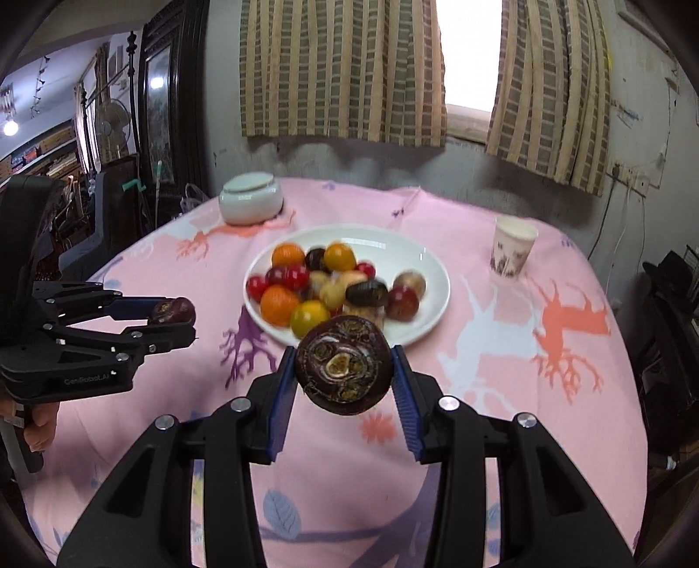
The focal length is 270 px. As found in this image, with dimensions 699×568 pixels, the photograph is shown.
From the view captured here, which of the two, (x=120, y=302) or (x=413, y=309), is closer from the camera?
(x=120, y=302)

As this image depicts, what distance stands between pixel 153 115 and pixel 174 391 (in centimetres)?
170.6

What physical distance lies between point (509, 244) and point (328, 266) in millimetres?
254

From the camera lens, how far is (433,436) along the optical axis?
6.7 centimetres

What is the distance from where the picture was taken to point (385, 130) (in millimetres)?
819

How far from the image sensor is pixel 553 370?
0.732 ft

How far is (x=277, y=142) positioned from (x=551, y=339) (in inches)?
50.89

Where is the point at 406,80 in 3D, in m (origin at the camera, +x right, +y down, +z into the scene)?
(0.204, -0.700, 0.706)

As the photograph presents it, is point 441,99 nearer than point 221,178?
Yes

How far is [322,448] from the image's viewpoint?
0.631 ft

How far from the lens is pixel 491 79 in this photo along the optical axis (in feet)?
2.163

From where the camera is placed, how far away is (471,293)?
340 millimetres

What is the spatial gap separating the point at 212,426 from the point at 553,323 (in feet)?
1.242

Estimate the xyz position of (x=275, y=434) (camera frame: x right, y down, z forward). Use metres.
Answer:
(-0.022, 0.047, 0.073)

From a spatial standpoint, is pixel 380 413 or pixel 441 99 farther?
pixel 441 99

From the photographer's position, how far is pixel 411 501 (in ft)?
0.500

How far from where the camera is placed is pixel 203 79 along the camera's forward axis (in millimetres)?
1008

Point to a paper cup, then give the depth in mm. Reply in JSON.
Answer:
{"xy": [513, 251], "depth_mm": 327}
